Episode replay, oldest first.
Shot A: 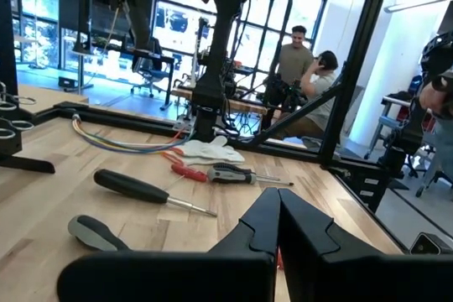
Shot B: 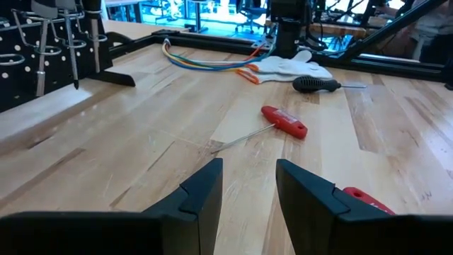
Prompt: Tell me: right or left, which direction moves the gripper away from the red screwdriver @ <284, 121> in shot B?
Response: left

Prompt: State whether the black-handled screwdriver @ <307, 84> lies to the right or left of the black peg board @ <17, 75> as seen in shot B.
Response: right

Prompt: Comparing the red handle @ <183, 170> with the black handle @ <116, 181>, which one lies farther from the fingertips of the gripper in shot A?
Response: the red handle

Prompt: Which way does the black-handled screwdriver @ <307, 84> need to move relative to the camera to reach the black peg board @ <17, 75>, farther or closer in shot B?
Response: closer

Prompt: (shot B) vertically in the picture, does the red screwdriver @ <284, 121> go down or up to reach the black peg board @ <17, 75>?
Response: up

